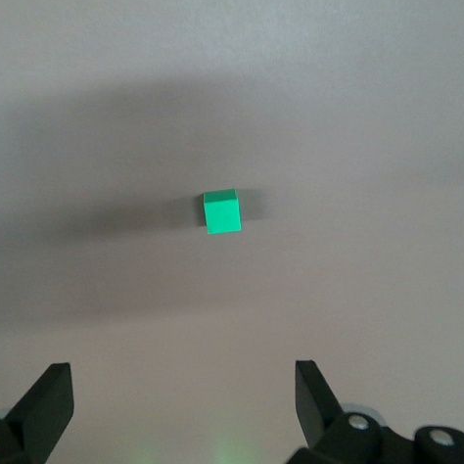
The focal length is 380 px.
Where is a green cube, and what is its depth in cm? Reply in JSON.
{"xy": [221, 205], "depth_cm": 38.0}
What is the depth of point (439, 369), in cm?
51.4
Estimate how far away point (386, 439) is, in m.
0.10
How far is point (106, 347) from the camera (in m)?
0.50
